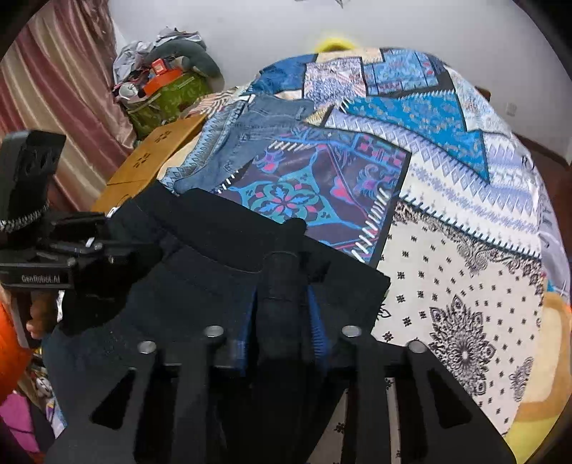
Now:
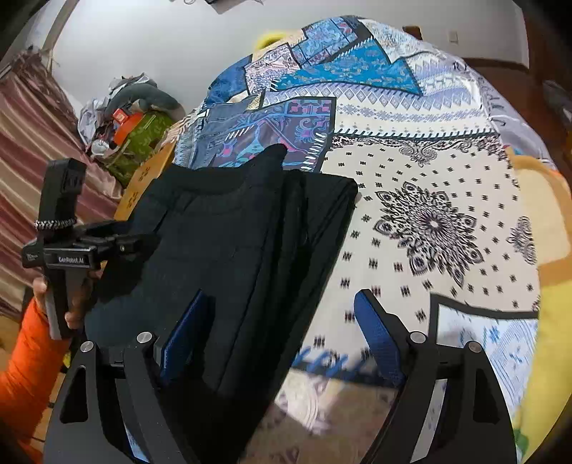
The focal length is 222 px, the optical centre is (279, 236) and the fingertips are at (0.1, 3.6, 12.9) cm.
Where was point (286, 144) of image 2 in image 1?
[342, 190]
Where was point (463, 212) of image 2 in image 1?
[488, 340]
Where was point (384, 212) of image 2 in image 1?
[432, 338]
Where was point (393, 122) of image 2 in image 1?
[457, 206]
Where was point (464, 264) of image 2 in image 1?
[471, 395]
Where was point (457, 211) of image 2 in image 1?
[484, 338]
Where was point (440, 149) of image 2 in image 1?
[492, 260]
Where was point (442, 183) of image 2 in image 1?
[483, 302]
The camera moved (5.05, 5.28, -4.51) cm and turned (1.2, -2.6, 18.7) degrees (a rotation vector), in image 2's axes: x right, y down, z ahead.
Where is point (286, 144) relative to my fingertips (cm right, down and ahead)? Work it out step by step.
In image 1: (342, 190)
Lens distortion: small
With the camera's turn undone = (342, 190) rotated by (-1.2, 2.6, -18.7) degrees = (335, 175)
Disparity in x = 335 - 286 = 49 px
Pixels from centre = 335 - 279 = 56 px
Depth = (focal length × move right - pixels from centre × move ahead) / disparity = (222 × 5.05 - 56 × (-4.51)) / 49 = (1121.1 - (-252.56)) / 49 = 1373.66 / 49 = 28.0 cm
Right of the camera ≈ 0.9 cm
Down from the camera ≈ -12.4 cm
Offset = (right, down, depth) - fingertips = (0.9, -12.4, 28.0) - (0.1, 3.6, 12.9) = (0.8, -16.0, 15.1) cm
Would closing now pinch that exact spot? no
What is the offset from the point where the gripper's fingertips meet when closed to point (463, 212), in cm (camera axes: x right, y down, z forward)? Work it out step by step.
In image 1: (488, 340)
Lens distortion: too large to triangulate
Depth by eye ≈ 14.9 cm
Right of the camera ≈ 16.7 cm
Down from the camera ≈ -2.2 cm
Offset = (right, down, depth) - fingertips = (16.7, -2.2, 14.9) - (0.1, 3.6, 12.9) = (16.6, -5.8, 2.0) cm
Would closing now pinch that exact spot? no
